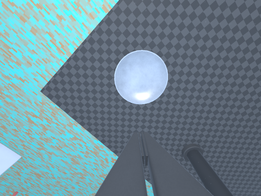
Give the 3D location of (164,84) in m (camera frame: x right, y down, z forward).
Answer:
(0.118, -0.045, 0.357)

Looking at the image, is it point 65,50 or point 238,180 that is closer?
point 238,180

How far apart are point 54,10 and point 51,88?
3.891 ft

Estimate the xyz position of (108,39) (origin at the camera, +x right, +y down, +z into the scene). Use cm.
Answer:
(-7.3, -19.6, 34.9)

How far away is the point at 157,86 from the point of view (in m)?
0.382

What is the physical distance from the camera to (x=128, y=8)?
1.058ft

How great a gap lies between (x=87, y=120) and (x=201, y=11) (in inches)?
22.06

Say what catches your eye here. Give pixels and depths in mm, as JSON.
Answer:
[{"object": "bowl", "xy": [141, 77], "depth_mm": 384}]

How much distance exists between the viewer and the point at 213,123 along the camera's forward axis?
17.64 inches

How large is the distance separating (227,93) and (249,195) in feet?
2.220

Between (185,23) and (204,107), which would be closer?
(185,23)

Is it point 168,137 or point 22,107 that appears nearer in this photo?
point 168,137

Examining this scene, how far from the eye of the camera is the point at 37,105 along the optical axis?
1408 mm

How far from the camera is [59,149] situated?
164.1cm

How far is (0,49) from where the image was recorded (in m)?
1.189

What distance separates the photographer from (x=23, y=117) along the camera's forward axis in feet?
4.805

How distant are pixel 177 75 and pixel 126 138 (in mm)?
343

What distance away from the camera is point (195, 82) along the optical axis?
0.392 metres
